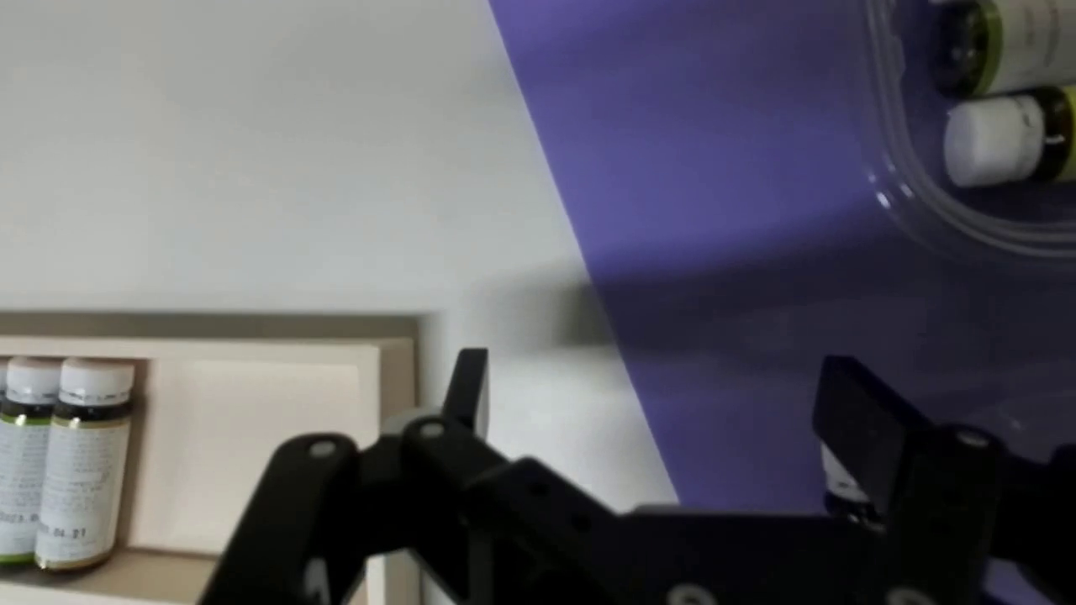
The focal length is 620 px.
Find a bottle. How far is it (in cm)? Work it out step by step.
Position in the image: (91, 414)
Edges: (73, 568), (97, 361)
Apparent size = √((97 − 73)² + (568 − 361)²) = 208 px
True size ≈ 7.8 cm
Distance from the camera = focal length × true size ÷ apparent size = 620 × 7.8 ÷ 208 = 23.2 cm
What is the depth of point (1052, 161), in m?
0.151
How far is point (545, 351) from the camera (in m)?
0.203
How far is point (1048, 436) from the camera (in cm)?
17.3
